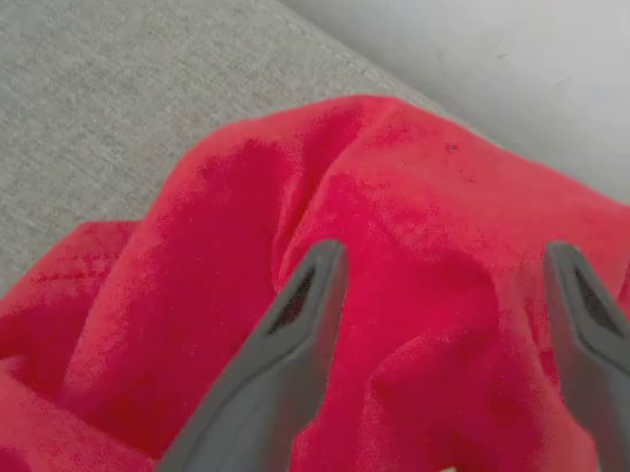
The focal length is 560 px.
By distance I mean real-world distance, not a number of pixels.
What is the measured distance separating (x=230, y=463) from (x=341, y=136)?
102 millimetres

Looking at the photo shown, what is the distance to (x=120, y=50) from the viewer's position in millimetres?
180

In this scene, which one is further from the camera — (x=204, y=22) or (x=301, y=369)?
(x=204, y=22)

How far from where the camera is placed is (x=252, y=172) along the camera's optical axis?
0.153 meters

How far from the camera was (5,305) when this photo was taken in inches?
5.54

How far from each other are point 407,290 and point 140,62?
0.362 ft

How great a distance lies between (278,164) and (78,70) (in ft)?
0.217

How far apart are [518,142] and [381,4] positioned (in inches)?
4.25

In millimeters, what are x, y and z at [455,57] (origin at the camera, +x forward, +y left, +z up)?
(277, -70, 92)

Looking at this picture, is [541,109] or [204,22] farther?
[541,109]

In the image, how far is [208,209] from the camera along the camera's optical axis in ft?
0.483

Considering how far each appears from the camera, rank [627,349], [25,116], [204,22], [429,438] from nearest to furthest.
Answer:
[627,349] < [429,438] < [25,116] < [204,22]

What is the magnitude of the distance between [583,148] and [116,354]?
245 millimetres

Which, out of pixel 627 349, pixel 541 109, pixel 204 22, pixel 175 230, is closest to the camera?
pixel 627 349

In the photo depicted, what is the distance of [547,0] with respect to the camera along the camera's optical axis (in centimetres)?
21.4

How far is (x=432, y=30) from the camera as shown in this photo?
0.271 m

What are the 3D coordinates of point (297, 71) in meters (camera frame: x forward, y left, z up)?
(0.193, 0.006, 0.056)

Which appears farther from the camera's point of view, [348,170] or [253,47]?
[253,47]

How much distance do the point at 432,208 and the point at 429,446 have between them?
0.165ft

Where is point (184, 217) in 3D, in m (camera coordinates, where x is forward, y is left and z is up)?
(0.144, 0.030, 0.005)

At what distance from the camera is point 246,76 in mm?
187

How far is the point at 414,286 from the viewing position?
0.126 meters

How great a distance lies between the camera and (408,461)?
0.119 metres
